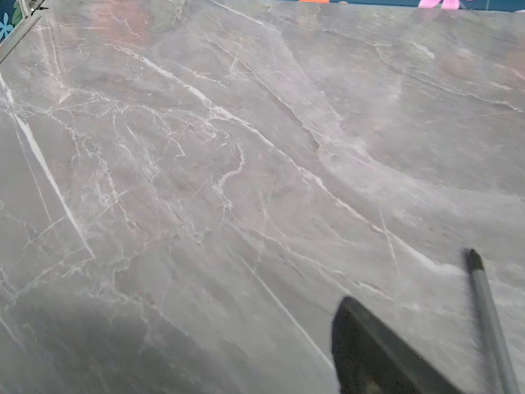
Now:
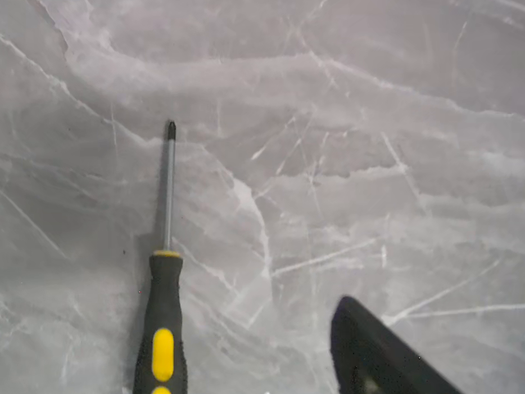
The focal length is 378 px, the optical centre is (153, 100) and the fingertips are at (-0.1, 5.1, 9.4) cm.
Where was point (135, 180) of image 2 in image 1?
[431, 310]
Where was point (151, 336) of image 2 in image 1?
out of view
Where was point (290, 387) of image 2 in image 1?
out of view
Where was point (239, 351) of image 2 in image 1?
out of view
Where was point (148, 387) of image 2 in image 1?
out of view
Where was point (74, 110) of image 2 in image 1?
[334, 207]
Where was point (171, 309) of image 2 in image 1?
out of view
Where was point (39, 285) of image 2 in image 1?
out of view
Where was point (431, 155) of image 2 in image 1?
out of view
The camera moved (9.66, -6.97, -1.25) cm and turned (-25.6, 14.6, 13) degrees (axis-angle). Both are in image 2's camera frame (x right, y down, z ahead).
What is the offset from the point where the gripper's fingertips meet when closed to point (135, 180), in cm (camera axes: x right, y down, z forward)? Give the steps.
In image 1: (431, 310)
Lens distortion: small
Without the rotation = (431, 310) rotated by (25.6, -14.6, -13) degrees = (300, 68)
Disparity in x = 300 - 135 = 165 px
Pixels from centre = 300 - 153 = 147 px
Depth = (focal length * move right - pixels from centre * move ahead) / disparity = (378 * 9.66 - 147 * (-1.25)) / 165 = (3651.48 - (-183.75)) / 165 = 3835.23 / 165 = 23.2 cm
Right of the camera ≈ -1.1 cm
Down from the camera ≈ 4.6 cm
Offset = (right, down, depth) - fingertips = (-1.1, 4.6, 23.2) - (-0.1, 5.1, 9.4) = (-1.0, -0.5, 13.8) cm
Between the fingers? no
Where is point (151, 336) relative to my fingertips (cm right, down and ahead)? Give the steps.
In image 1: out of view, so can't triangulate
Depth ≈ 17.8 cm
Right of the camera ≈ -0.1 cm
Down from the camera ≈ 10.4 cm
Offset = (right, down, depth) - fingertips = (-0.1, 10.4, 17.8) - (-0.1, 5.1, 9.4) = (0.0, 5.3, 8.4) cm
Between the fingers? no
